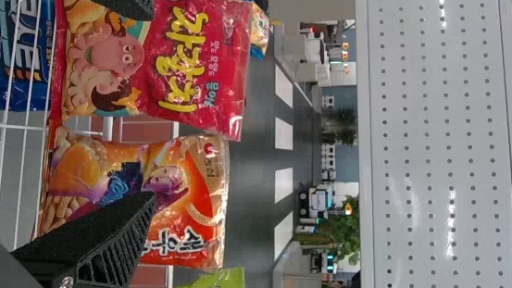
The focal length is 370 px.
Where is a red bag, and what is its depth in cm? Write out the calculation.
Position in the image: (195, 65)
Endpoints: (66, 56), (245, 71)
Size in the image = sqrt((245 - 66)**2 + (71 - 56)**2) = 180 px
Actual size ~ 20.4 cm
Distance from the camera = focal length * actual size / size in the image = 370 * 20.4 / 180 = 41.9 cm
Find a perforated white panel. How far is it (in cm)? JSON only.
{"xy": [441, 106], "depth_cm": 44.4}
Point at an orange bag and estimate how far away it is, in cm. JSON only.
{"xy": [186, 199], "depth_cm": 41.5}
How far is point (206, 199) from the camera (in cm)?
42.8
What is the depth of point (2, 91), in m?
0.422
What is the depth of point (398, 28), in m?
0.462
